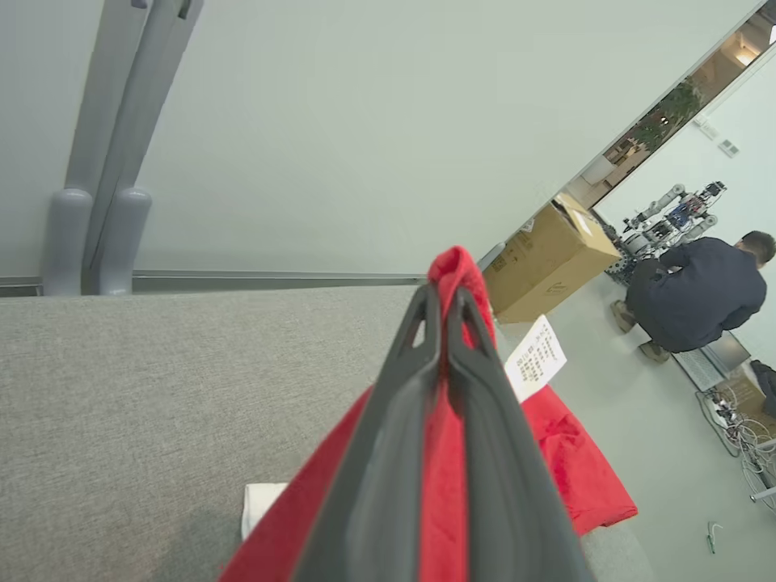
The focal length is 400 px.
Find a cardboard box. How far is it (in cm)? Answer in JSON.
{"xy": [550, 259], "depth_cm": 117.0}
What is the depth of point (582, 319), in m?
2.146
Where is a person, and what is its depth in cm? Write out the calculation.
Pixel: (693, 294)
Opposite edges: (680, 244), (718, 338)
Size in the image = √((718 - 680)² + (338 - 244)²) = 101 px
Real size ≈ 54.6 cm
Distance from the camera = focal length · real size / size in the image = 400 · 54.6 / 101 = 216.2 cm
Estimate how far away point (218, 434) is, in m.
0.239
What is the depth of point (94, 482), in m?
0.186
